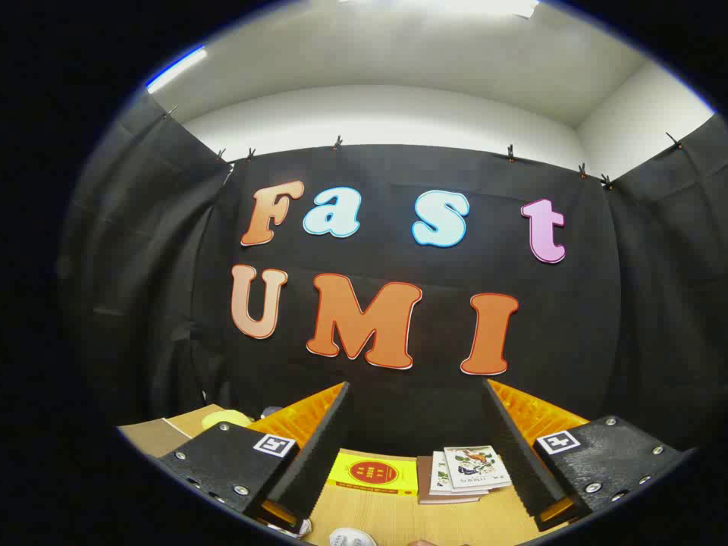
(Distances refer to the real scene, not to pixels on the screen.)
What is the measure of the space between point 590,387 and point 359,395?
32.23 inches

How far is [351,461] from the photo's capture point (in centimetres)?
50.8

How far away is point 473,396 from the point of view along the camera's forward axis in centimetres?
62.0

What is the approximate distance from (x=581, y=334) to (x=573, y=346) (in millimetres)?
55

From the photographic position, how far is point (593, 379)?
50.3cm

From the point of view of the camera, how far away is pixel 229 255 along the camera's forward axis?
984 mm

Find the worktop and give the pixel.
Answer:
[409,516]

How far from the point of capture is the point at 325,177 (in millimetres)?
934

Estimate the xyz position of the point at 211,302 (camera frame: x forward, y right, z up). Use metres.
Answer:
(0.964, -0.699, -0.139)

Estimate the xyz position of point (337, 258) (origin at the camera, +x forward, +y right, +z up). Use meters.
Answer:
(0.831, -0.091, 0.057)

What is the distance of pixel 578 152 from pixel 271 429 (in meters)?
1.75

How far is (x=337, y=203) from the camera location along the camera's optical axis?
879 millimetres

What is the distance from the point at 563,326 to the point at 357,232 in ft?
2.55

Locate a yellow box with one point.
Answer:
(372, 474)

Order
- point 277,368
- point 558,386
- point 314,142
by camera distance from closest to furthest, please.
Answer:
1. point 558,386
2. point 277,368
3. point 314,142

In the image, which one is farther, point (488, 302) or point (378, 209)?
point (378, 209)

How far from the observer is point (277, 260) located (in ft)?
2.94

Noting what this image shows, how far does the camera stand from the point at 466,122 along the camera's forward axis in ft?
3.35

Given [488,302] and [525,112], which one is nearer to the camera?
[488,302]
